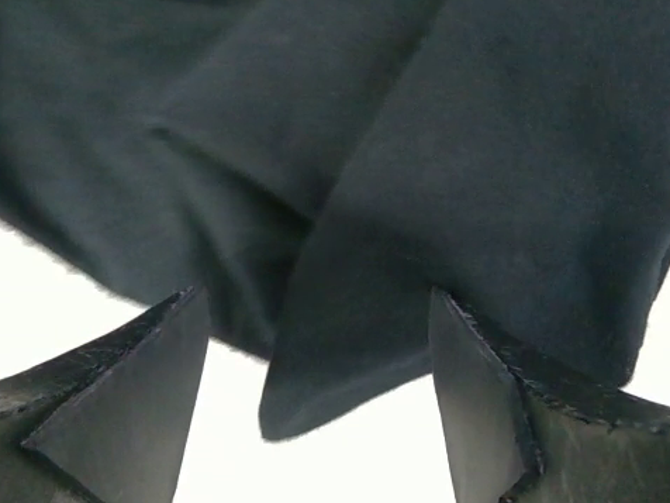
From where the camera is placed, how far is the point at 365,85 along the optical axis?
0.147 metres

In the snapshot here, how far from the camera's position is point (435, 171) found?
13.5 cm

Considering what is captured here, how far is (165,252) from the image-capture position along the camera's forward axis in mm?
181

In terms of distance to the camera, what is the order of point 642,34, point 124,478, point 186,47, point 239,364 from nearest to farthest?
point 124,478 → point 642,34 → point 186,47 → point 239,364

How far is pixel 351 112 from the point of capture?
0.493 feet

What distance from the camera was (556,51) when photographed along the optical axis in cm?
12.5

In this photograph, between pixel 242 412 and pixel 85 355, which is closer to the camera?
pixel 85 355

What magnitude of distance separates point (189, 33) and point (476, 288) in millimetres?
107

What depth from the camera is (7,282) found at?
0.658ft

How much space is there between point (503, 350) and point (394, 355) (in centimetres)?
5.9

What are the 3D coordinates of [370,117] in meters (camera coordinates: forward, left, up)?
(0.149, -0.010, 0.036)

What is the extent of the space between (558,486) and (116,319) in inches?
6.91

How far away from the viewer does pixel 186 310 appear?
131 millimetres

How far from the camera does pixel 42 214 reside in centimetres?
18.2

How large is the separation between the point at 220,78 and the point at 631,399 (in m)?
0.124

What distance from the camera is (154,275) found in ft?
0.603

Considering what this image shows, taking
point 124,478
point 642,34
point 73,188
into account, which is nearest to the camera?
point 124,478

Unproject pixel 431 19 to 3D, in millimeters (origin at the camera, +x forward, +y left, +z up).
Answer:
(140, -25, 60)

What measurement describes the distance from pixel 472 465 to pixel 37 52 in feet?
0.542

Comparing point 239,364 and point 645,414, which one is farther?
point 239,364

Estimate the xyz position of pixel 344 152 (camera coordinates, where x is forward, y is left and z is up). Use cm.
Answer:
(15.4, -0.3, 2.8)

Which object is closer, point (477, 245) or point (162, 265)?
point (477, 245)

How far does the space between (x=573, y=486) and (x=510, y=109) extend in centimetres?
9.3
